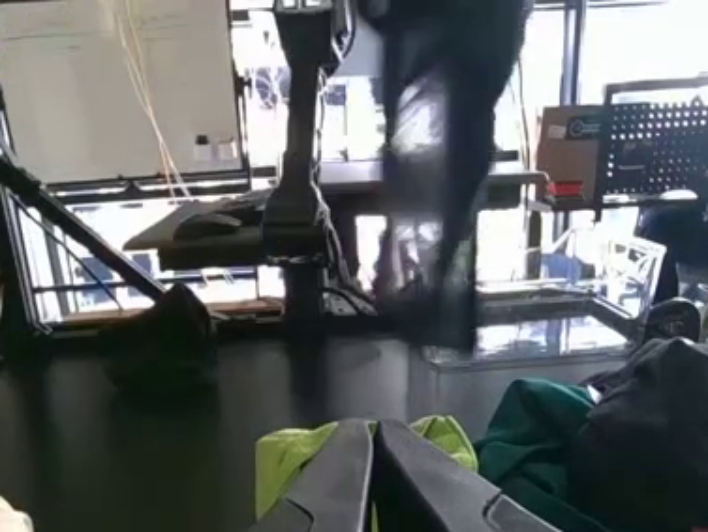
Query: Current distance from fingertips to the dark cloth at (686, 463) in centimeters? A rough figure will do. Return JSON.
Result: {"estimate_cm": 28}
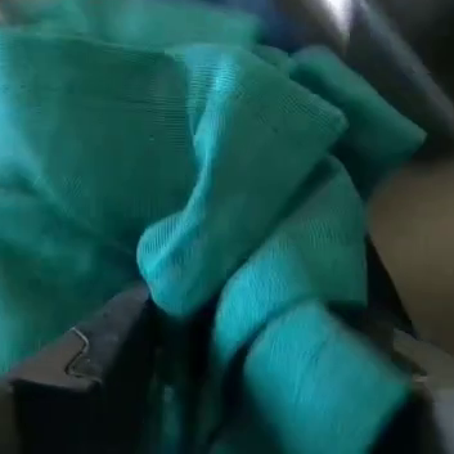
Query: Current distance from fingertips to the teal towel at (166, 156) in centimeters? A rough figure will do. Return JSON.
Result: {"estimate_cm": 4}
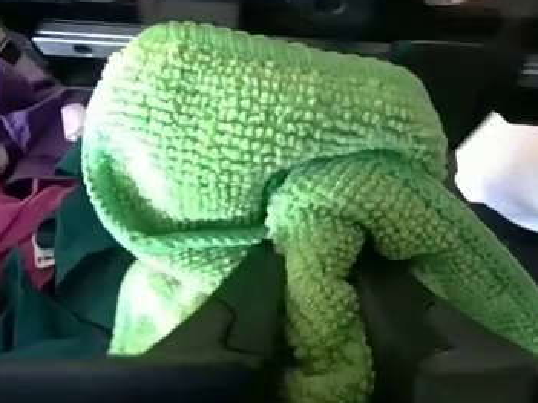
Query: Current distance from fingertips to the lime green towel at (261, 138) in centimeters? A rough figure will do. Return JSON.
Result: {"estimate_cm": 3}
